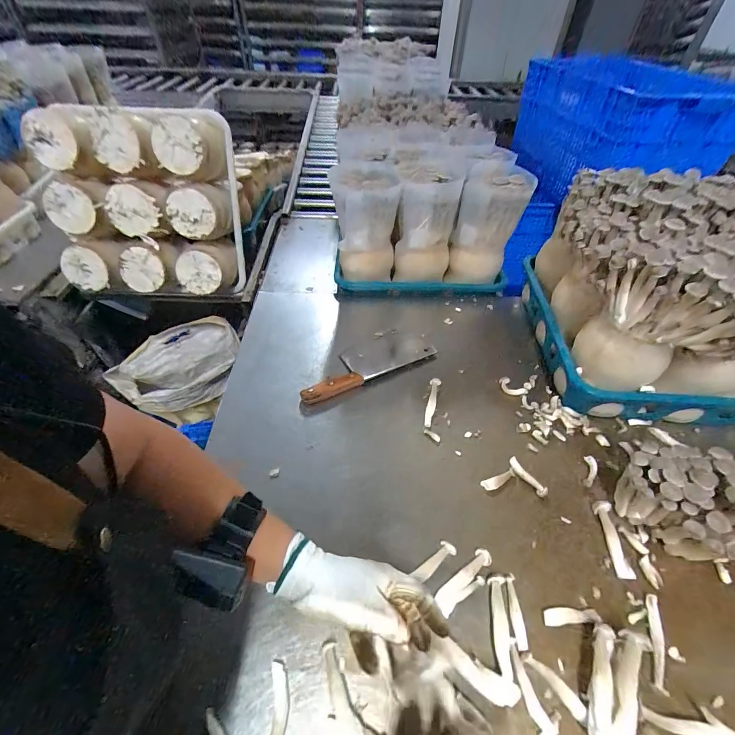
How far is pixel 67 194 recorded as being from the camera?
30.67 inches

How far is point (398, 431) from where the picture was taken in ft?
2.021

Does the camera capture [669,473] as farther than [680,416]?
No

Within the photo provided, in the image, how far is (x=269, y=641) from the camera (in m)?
0.410

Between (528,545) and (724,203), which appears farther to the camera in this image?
(724,203)

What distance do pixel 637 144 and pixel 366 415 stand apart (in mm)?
1108

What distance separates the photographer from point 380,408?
2.118 feet

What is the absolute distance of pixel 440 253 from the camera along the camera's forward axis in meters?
0.834

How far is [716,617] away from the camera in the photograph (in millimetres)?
442

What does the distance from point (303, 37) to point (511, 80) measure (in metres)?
1.203

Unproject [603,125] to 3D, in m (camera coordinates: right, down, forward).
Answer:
(0.689, -0.709, 1.022)

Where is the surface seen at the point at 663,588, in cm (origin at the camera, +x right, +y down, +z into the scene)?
(38.9, 29.1, 46.0)

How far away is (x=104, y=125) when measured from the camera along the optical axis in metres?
0.723

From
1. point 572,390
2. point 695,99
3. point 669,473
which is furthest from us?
point 695,99

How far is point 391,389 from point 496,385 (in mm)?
212

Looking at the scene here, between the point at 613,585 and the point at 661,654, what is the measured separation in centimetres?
7.4

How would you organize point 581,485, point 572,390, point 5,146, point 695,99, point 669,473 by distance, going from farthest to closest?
point 5,146 → point 695,99 → point 572,390 → point 581,485 → point 669,473

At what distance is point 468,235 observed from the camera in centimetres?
81.1

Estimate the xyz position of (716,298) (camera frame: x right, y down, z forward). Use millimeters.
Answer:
(441, -88, 442)

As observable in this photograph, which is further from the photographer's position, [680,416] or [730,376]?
[680,416]

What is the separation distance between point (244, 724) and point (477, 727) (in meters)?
0.241

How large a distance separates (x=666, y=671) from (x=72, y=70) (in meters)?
2.223

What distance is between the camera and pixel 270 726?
367 mm
